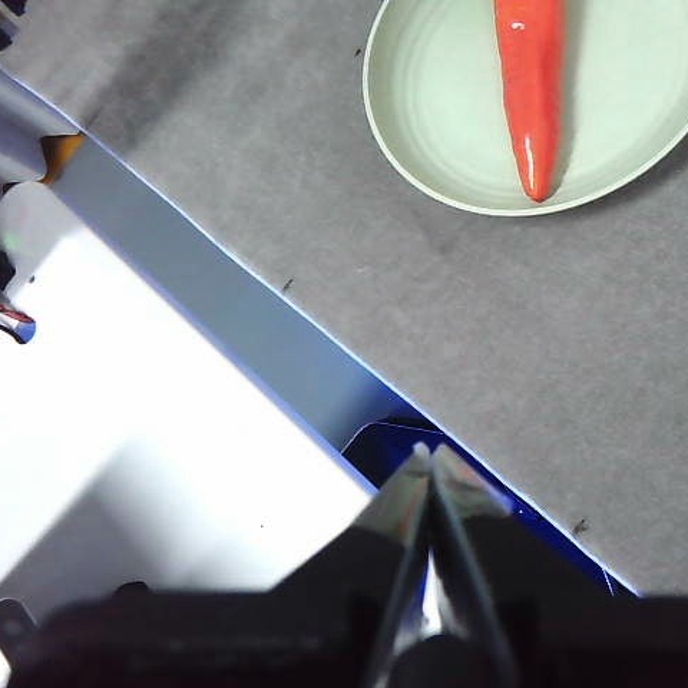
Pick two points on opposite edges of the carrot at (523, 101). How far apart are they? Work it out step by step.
Physical size ≈ 3.0 cm
Opposite edges: (503, 101), (559, 101)
Size in the image = 559 - 503 = 56 px
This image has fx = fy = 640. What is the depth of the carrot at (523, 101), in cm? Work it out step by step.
Depth = focal length · physical size / size in the image = 640 · 3.0 / 56 = 34.3 cm
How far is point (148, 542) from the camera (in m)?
0.382
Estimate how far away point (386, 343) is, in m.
0.363
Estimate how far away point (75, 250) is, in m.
0.444
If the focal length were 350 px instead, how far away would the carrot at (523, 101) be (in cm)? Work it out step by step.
Depth = focal length · physical size / size in the image = 350 · 3.0 / 56 = 18.8 cm
